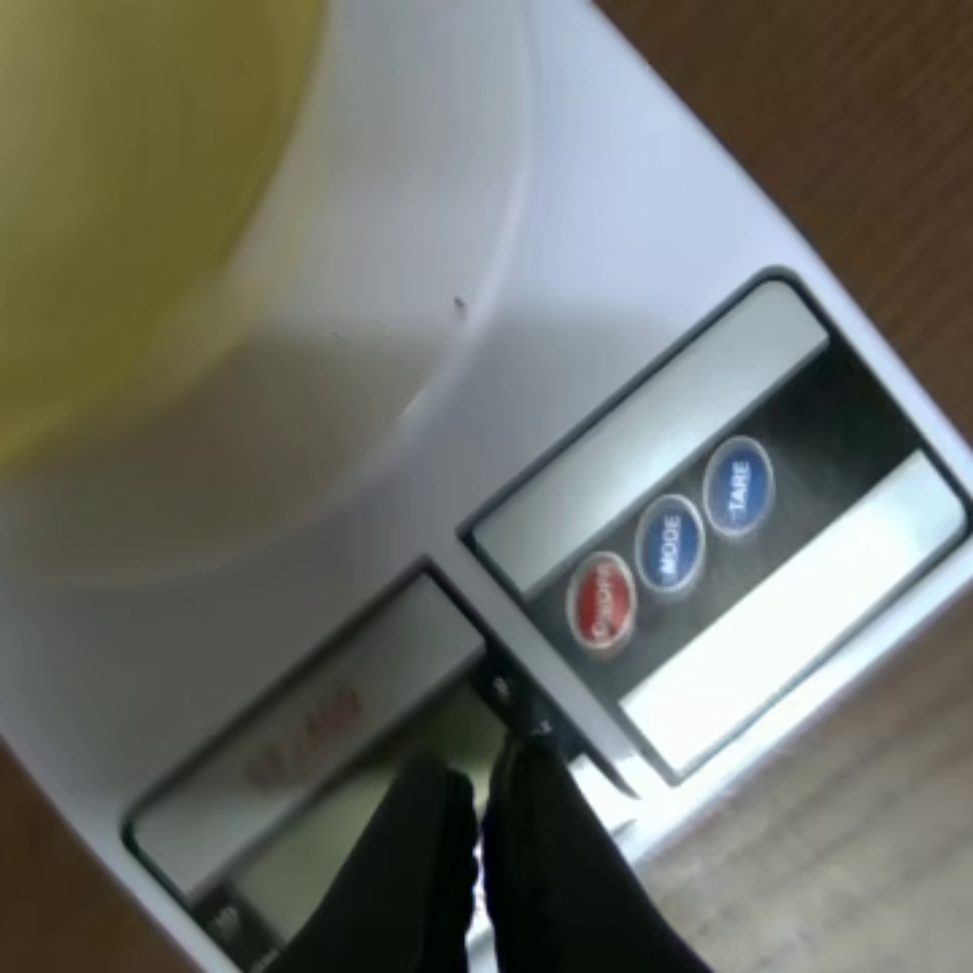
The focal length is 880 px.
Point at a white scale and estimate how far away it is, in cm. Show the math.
Location: (568, 495)
Edge pixels: (55, 805), (763, 198)
Size in pixels = √((763 - 55)² + (805 - 198)²) = 933 px
Actual size ≈ 14.9 cm
Depth = focal length · actual size / size in pixels = 880 · 14.9 / 933 = 14.1 cm
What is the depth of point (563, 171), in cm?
13.9
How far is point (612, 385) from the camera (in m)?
0.139
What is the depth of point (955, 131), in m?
0.160
